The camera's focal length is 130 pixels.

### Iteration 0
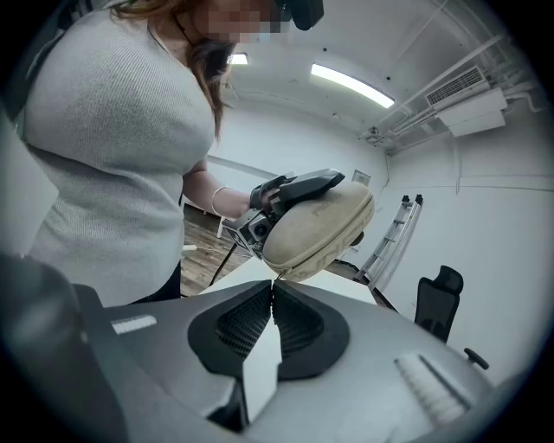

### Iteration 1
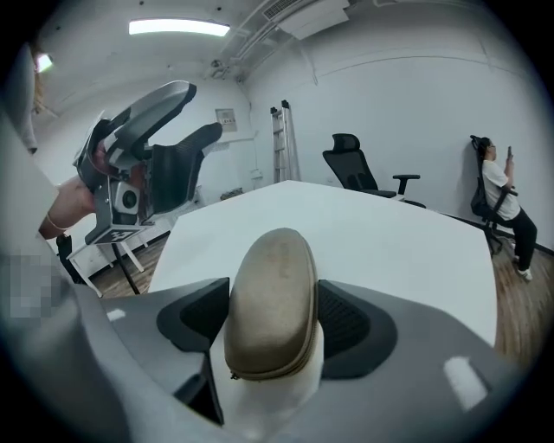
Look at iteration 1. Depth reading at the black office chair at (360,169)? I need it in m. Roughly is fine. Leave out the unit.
1.0

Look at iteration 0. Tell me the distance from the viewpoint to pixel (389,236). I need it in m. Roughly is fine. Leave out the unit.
1.8

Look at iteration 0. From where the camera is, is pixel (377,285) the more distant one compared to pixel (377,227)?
no

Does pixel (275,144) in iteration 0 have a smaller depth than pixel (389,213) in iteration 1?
no

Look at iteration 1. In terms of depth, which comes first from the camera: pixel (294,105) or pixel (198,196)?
pixel (294,105)

